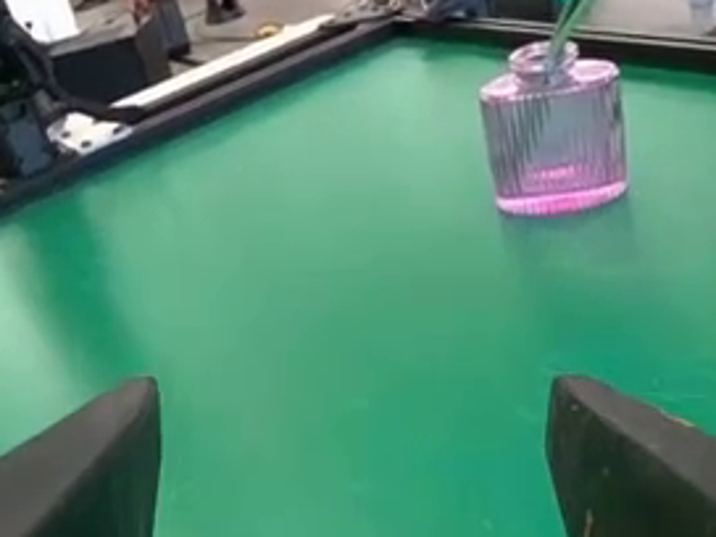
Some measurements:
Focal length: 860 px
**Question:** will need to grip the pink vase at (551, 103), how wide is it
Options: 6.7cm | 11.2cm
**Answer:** 6.7cm

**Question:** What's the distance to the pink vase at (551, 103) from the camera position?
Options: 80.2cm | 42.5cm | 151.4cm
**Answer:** 42.5cm

